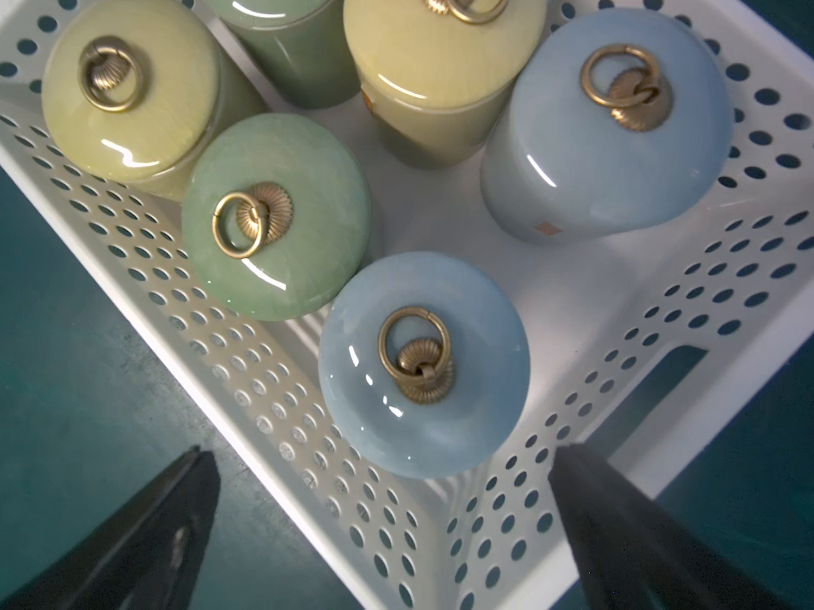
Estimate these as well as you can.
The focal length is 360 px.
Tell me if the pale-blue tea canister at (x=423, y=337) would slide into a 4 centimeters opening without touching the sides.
No
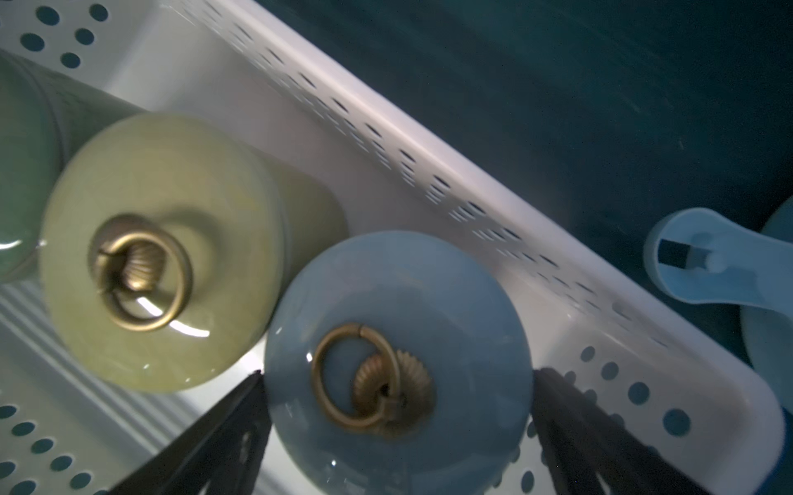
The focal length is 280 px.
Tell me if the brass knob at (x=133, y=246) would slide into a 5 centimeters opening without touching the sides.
Yes
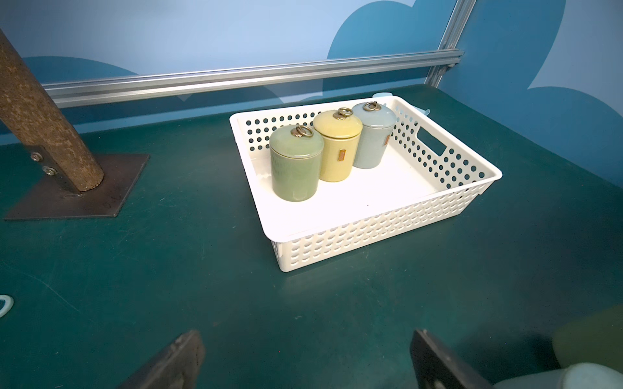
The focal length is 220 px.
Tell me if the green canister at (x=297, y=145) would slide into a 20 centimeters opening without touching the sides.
Yes
